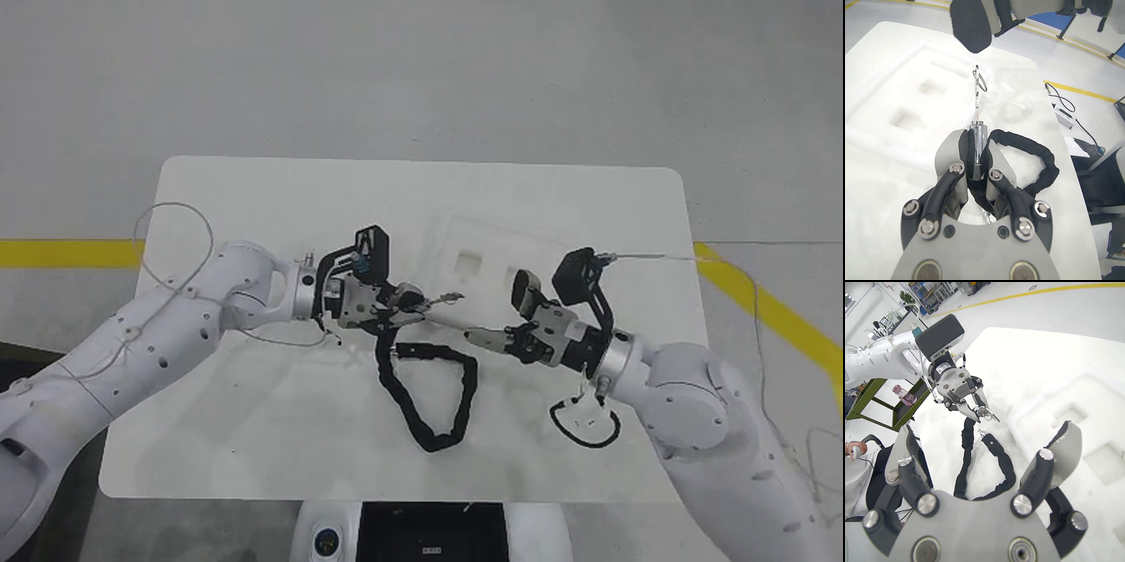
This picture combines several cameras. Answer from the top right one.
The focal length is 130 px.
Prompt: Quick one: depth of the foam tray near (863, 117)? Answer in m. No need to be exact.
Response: 0.18 m.

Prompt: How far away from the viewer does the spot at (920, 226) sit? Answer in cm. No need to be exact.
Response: 6 cm.

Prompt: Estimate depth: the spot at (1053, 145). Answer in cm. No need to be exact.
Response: 33 cm.

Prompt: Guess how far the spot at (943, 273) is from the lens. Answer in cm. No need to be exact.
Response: 4 cm.

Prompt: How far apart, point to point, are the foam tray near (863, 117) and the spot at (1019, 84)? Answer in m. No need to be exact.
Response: 0.41 m.

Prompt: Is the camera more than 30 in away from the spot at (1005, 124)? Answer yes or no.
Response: No.

